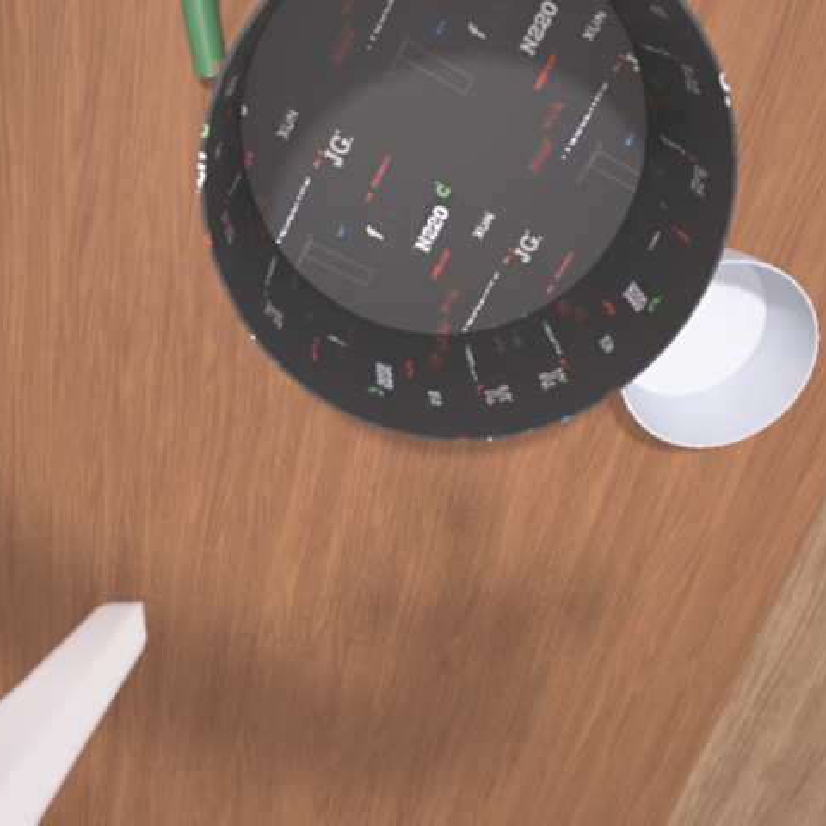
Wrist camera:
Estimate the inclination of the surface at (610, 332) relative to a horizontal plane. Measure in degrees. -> 90
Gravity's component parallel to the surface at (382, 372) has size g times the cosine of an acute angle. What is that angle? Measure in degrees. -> 0
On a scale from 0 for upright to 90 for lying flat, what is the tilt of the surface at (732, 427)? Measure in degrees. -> 5
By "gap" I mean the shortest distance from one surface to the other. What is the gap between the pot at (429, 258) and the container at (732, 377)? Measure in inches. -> 0.6
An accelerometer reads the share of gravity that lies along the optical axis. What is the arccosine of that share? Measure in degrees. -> 28
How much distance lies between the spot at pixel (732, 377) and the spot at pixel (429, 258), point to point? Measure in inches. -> 9.1
